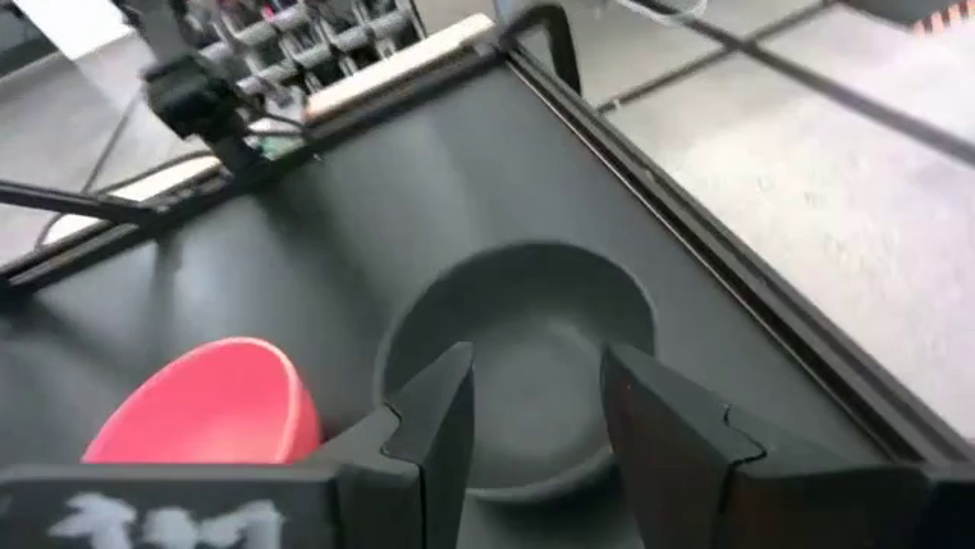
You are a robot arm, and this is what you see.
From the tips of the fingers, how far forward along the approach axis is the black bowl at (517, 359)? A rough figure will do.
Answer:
18 cm
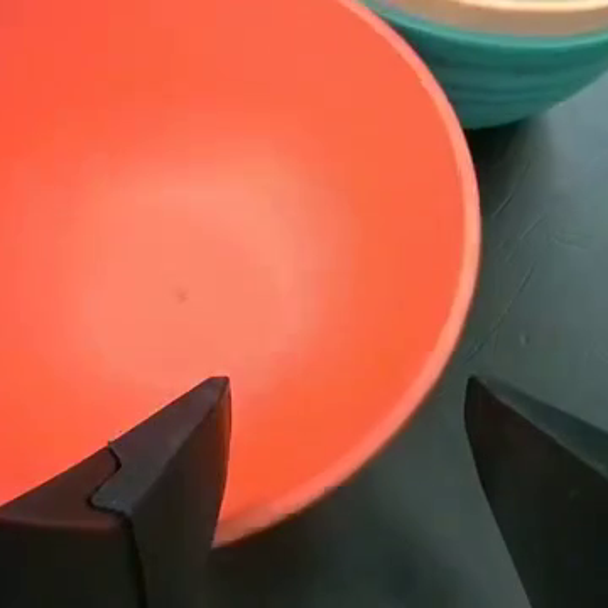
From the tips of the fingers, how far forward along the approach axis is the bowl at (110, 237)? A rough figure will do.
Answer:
8 cm
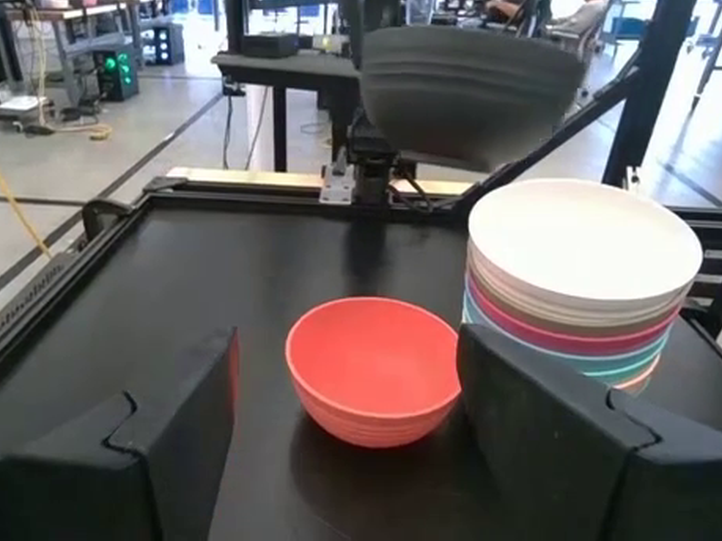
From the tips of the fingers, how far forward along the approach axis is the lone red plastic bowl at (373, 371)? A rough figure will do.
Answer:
31 cm
